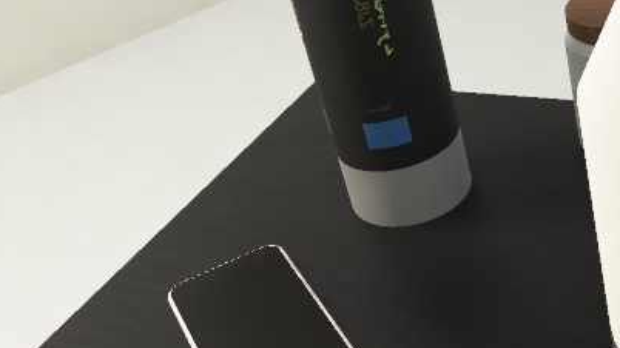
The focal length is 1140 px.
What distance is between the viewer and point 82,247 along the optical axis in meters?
2.444

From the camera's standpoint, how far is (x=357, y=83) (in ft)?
2.064

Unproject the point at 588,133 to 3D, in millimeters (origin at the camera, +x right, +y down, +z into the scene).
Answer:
(70, -10, 282)

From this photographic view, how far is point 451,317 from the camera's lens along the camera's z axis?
0.594 m

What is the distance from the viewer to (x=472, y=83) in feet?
8.537

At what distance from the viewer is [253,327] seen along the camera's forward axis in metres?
0.620

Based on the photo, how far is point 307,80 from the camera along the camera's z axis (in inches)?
111.38

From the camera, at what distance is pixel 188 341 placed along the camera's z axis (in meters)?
0.632

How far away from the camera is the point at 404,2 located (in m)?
0.611

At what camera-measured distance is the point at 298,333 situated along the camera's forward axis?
0.605 meters
